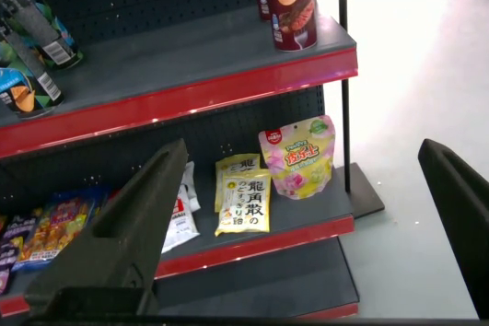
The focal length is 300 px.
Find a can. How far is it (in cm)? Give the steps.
Pixel: (292, 7)
Opposite edges: (272, 22), (315, 22)
Size in the image = 315 - 272 = 43 px
Actual size ≈ 6.0 cm
Distance from the camera = focal length * actual size / size in the image = 300 * 6.0 / 43 = 41.9 cm
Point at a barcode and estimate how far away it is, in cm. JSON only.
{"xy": [52, 91], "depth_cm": 42.4}
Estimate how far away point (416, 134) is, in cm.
164.2
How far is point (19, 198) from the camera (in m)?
0.883
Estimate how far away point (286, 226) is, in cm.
72.5
